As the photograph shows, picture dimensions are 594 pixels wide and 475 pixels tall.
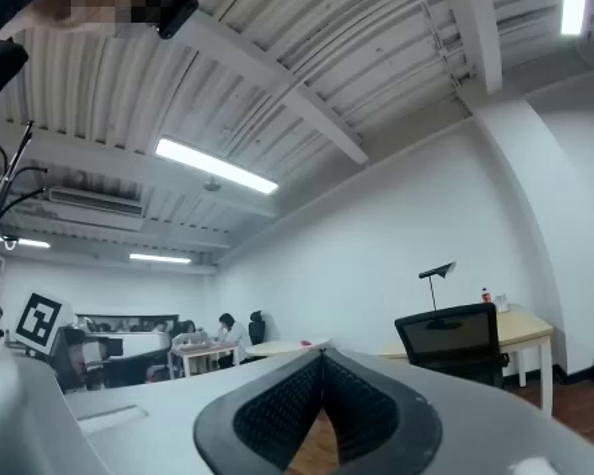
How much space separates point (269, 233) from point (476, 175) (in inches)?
128.34

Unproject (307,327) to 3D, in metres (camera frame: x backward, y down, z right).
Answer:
(-2.822, 1.328, 0.129)

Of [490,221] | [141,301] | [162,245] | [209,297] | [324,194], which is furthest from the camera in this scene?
[209,297]

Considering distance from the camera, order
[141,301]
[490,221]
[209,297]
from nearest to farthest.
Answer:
[490,221]
[141,301]
[209,297]

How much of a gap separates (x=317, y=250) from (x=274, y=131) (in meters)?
1.659

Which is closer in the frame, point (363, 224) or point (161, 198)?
point (363, 224)

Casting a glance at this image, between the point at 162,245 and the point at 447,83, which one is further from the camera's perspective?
the point at 162,245

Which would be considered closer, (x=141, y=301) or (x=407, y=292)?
(x=407, y=292)

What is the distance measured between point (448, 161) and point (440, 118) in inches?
21.04

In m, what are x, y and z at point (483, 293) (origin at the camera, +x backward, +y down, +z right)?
(-1.133, 0.424, 1.428)

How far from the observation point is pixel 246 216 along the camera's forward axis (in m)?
4.110

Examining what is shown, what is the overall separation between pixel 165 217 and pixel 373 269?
12.597 ft

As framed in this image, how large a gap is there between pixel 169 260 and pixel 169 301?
129.3 centimetres

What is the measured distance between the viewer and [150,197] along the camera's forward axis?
9.931 ft

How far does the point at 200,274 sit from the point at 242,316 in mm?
2224

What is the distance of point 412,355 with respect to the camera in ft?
2.878

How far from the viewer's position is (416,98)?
178.5 centimetres

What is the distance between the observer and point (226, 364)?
113.38 inches

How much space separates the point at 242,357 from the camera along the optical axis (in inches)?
114.28

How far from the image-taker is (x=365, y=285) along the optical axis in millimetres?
2261

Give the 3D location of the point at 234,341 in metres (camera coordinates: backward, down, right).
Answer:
(-2.961, 1.641, -1.025)

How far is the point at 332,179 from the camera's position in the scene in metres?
2.743

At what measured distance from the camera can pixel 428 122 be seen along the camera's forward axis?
1846mm
